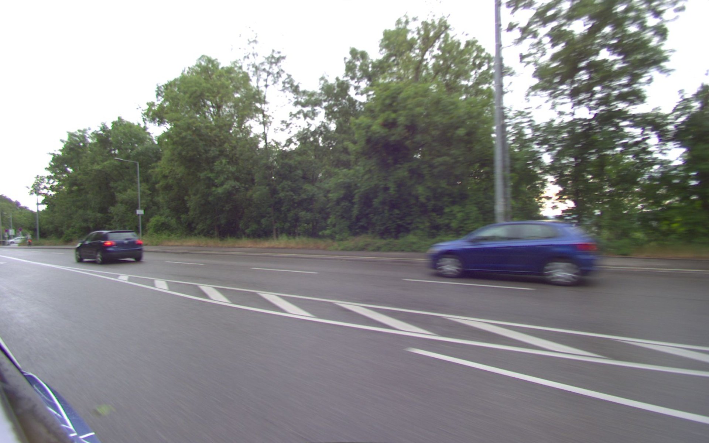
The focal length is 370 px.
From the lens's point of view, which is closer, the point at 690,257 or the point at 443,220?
the point at 690,257

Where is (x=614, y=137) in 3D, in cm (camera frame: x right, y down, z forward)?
(869, -264, 1205)

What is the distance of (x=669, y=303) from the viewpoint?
6.19 m

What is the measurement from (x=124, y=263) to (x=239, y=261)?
17.4ft

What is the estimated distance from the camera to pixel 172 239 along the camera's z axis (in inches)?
1343

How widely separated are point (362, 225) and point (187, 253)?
10969 millimetres

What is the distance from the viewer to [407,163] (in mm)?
20139

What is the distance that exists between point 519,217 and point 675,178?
18.6 feet

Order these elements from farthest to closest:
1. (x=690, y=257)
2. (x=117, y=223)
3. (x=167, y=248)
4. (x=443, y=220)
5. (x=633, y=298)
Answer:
(x=117, y=223) > (x=167, y=248) > (x=443, y=220) > (x=690, y=257) > (x=633, y=298)

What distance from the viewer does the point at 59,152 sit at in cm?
4608

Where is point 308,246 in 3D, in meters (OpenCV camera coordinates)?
(-2.21, 1.40, 20.03)

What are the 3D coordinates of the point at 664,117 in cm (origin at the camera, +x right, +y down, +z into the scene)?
(1044, -330, 1221)

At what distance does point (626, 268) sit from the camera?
7.43 meters

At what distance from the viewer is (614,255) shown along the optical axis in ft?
24.5

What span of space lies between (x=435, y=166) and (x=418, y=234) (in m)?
3.12

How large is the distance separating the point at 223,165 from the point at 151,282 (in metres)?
16.8

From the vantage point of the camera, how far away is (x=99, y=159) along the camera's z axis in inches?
1615

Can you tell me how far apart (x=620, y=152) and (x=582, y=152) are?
1.15 metres

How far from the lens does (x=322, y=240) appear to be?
23436 mm

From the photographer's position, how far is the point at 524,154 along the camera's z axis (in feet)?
49.9

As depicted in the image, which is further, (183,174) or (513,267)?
(183,174)

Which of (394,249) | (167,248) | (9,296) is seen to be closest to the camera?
(9,296)
